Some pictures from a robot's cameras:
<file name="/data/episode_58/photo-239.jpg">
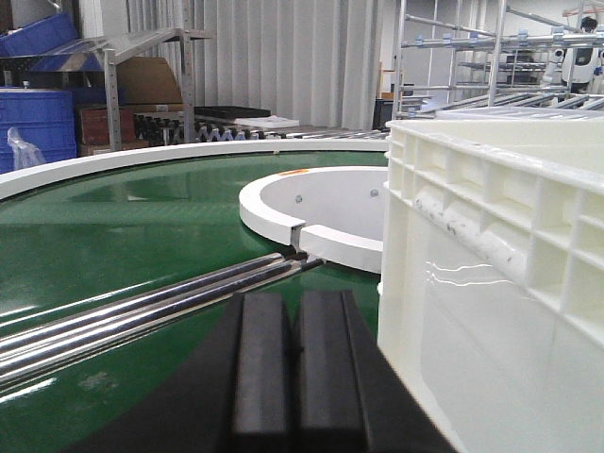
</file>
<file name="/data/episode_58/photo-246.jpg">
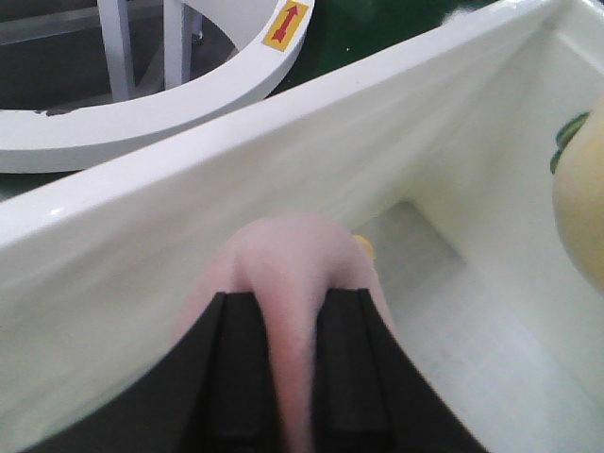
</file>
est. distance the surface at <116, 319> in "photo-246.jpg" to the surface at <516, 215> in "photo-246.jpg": 10.7 inches.
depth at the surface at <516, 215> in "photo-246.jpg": 13.0 inches.
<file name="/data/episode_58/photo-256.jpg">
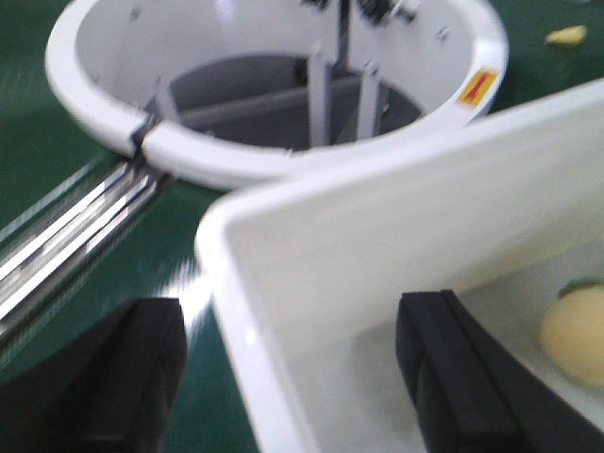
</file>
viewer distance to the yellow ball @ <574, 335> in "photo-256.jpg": 14.2 inches.
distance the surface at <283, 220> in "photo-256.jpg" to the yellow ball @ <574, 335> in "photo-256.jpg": 10.5 inches.
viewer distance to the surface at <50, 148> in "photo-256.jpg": 25.0 inches.
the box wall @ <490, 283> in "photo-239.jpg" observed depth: 10.2 inches.
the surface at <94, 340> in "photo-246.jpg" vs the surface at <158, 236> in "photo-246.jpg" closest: The surface at <158, 236> in "photo-246.jpg".
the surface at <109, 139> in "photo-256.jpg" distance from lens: 22.8 inches.
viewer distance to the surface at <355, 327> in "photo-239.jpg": 3.9 inches.
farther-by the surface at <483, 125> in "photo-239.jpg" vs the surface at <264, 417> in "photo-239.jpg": 13.7 inches.
